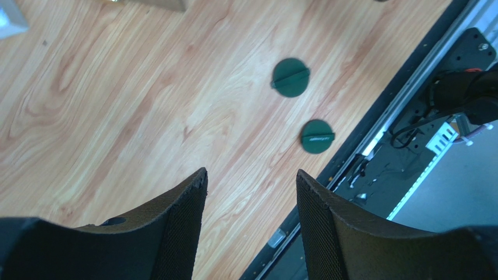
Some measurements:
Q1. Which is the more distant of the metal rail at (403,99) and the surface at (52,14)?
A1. The metal rail at (403,99), by depth.

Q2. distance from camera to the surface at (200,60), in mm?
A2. Estimated at 328 mm.

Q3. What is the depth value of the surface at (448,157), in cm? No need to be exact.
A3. I'd say 43 cm.

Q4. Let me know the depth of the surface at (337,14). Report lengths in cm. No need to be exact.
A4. Close to 35 cm.

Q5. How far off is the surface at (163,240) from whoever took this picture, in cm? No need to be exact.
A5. Roughly 8 cm.

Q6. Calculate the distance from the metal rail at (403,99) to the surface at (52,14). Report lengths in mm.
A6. Around 485 mm, point to point.

